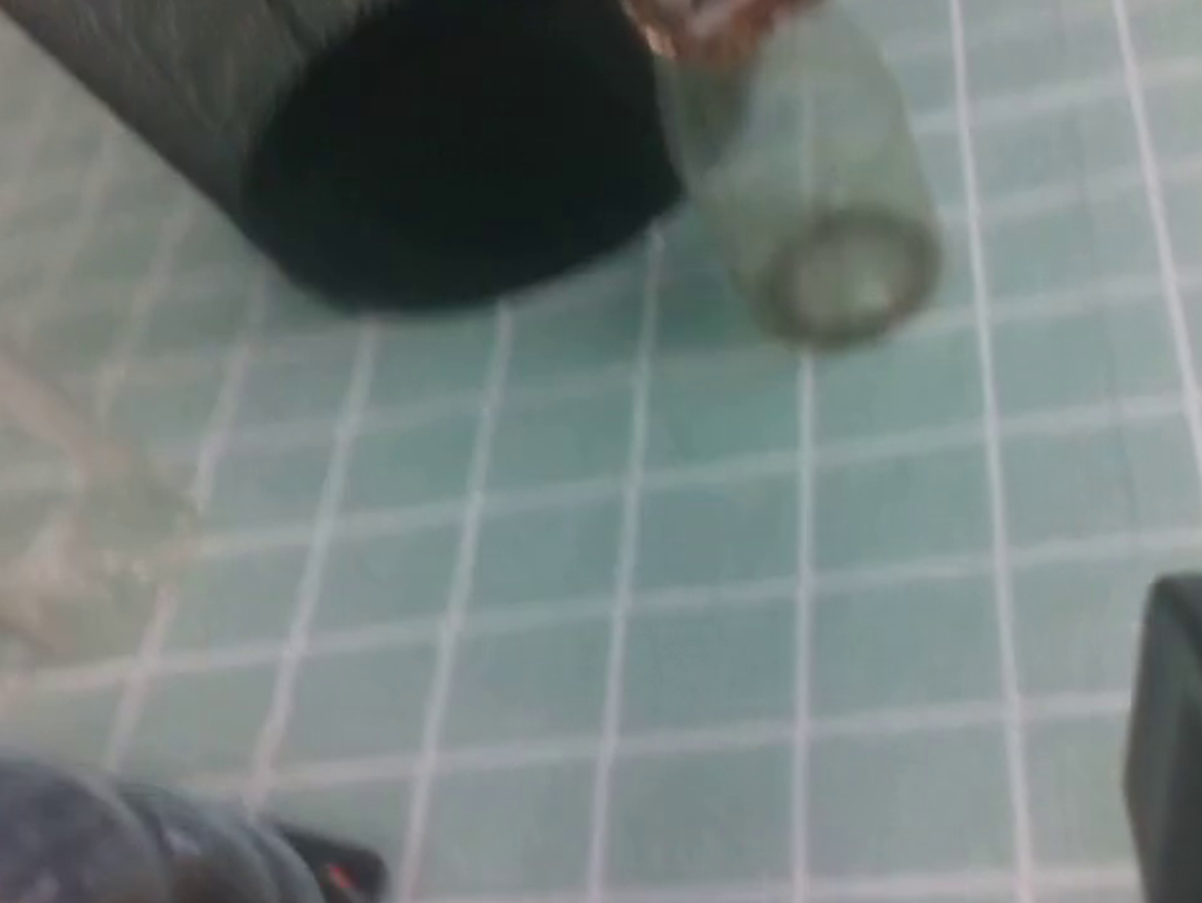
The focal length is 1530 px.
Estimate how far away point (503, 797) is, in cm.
38.2
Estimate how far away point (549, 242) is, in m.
0.488
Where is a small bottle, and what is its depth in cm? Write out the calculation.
Location: (782, 107)
Edge pixels: (662, 97), (837, 10)
Apparent size = sqrt((837 - 662)^2 + (97 - 10)^2) = 195 px
Real size: about 4.6 cm
Depth = focal length * real size / apparent size = 1530 * 4.6 / 195 = 36.1 cm
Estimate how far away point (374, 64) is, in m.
0.559
